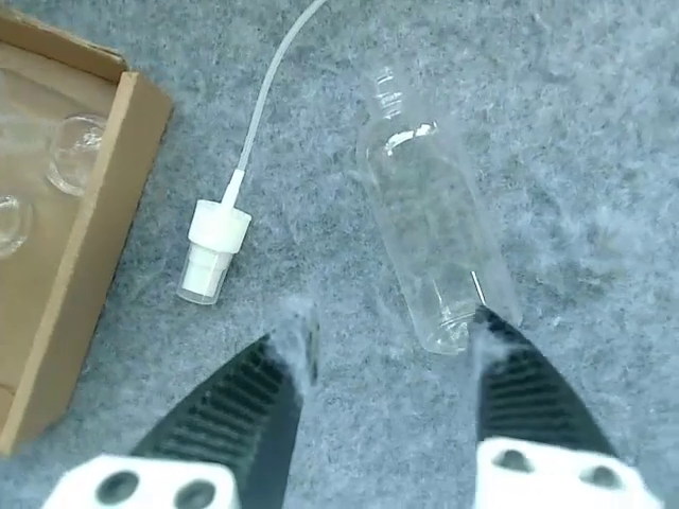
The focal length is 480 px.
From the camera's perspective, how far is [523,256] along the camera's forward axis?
209mm

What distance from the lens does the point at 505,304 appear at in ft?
0.691

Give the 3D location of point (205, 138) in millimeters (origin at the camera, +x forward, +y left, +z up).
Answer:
(211, 59, 50)

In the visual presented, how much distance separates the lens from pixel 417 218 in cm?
20.9

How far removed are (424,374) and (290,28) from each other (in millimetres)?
163

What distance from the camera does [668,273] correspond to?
20.7cm

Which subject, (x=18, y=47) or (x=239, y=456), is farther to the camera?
(x=18, y=47)

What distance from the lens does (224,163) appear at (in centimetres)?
21.1

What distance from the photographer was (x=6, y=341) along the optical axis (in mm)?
220

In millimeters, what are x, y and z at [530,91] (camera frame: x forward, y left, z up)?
(204, -81, 68)

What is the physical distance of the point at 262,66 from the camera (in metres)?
0.208

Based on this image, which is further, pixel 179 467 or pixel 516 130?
pixel 516 130

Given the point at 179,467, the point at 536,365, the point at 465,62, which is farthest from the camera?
the point at 465,62

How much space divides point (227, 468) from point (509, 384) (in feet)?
0.192

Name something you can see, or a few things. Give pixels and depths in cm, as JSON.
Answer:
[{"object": "dip tube", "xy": [262, 101], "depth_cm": 20.9}]

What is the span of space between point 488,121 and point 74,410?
0.743 feet

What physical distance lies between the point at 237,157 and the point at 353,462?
14.7cm

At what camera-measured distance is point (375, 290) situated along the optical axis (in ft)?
0.697
